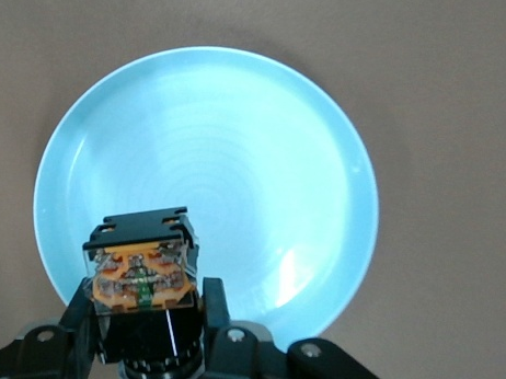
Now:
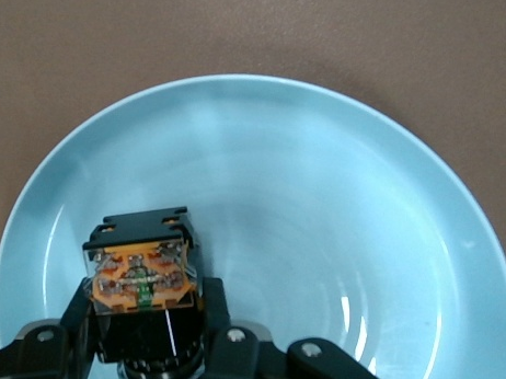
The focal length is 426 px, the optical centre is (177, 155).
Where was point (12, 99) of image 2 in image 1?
[42, 58]
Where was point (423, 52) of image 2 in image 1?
[333, 36]
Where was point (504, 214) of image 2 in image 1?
[377, 144]
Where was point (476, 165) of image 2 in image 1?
[363, 113]
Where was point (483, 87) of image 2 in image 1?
[368, 61]
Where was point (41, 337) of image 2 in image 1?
on the gripper
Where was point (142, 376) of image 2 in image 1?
moved
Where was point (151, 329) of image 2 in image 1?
moved
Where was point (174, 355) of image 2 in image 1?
moved
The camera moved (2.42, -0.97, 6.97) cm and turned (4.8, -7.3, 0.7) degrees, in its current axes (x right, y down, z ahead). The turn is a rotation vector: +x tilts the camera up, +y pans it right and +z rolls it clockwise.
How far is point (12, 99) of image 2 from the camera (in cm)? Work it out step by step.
In image 1: (42, 58)
Lens distortion: small
With the camera's turn undone = (42, 58) rotated by (-4.8, 7.3, -0.7) degrees = (100, 99)
Disparity in x = 100 − 12 = 88 px
Pixels from centre = 100 − 177 = -77 px
Depth = (focal length × move right − pixels from centre × move ahead) / disparity = (426 × 2.42 − (-77) × 6.97) / 88 = (1030.92 − (-536.69)) / 88 = 1567.61 / 88 = 17.8 cm
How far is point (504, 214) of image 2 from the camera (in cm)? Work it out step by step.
In image 1: (377, 144)
Lens distortion: small
With the camera's turn undone = (377, 144) rotated by (-4.8, 7.3, -0.7) degrees = (448, 177)
Disparity in x = 448 − 504 = -56 px
Pixels from centre = 448 − 177 = 271 px
Depth = (focal length × move right − pixels from centre × move ahead) / disparity = (426 × 2.42 − 271 × 6.97) / (-56) = (1030.92 − 1888.87) / (-56) = -857.95 / (-56) = 15.3 cm
